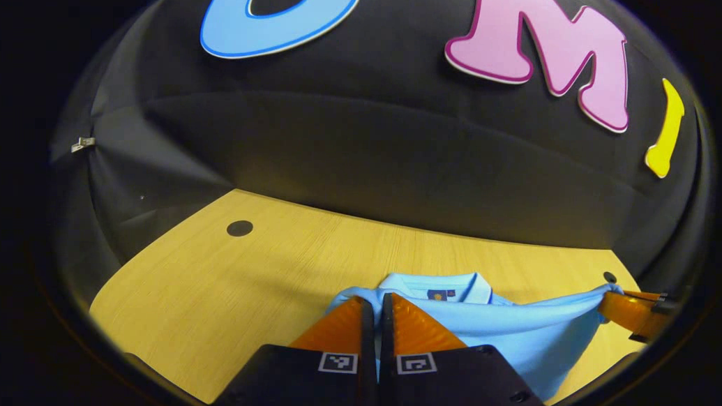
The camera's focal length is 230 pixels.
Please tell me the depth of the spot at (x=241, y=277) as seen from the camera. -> 11.3in
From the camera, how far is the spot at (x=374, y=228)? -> 16.7in
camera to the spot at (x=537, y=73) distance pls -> 6.7in
